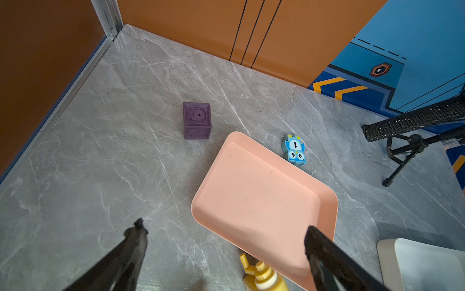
Question: What forward distance along the gripper's pointing direction separates the fingertips from the dark purple cube? A rough figure will do. Say it as you would aloud.
Answer: Twenty-five centimetres.

Question: hand lined up w/ the dark purple cube to within 4 centimetres? Write 1 for yes and 0 for no.
Answer: 0

Question: Forward gap along the gripper's axis between gripper tips and the pink tray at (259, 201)? A rough figure will do. Say it as you would aloud.
Answer: Nineteen centimetres.

